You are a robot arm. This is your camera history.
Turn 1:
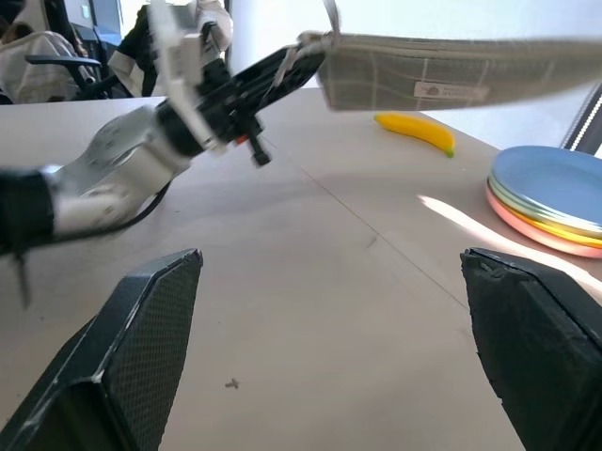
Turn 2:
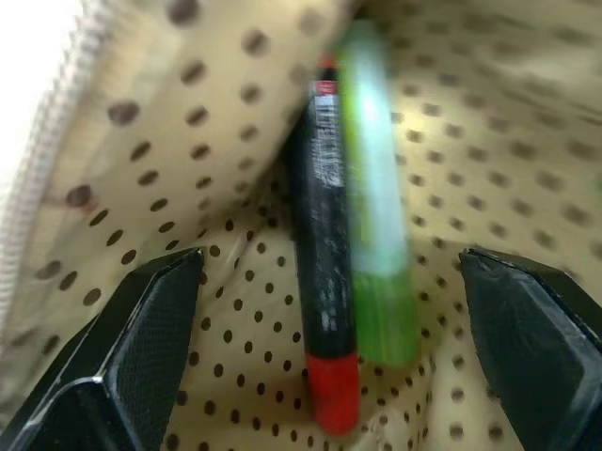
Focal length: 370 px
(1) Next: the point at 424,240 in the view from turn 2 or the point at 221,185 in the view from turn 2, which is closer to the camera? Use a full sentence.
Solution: Of the point at 424,240 in the view from turn 2 and the point at 221,185 in the view from turn 2, the lower depth value goes to the point at 221,185 in the view from turn 2.
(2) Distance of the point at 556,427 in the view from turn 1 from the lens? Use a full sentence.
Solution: The estimated depth of the point at 556,427 in the view from turn 1 from the camera is 6.3 cm.
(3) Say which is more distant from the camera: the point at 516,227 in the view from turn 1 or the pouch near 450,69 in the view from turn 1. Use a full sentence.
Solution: As for the point at 516,227 in the view from turn 1 and the pouch near 450,69 in the view from turn 1, the farther away is the point at 516,227 in the view from turn 1.
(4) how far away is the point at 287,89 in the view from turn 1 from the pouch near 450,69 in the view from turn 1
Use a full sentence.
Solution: The real-world distance between the pouch near 450,69 in the view from turn 1 and the point at 287,89 in the view from turn 1 is approximately 13.1 cm.
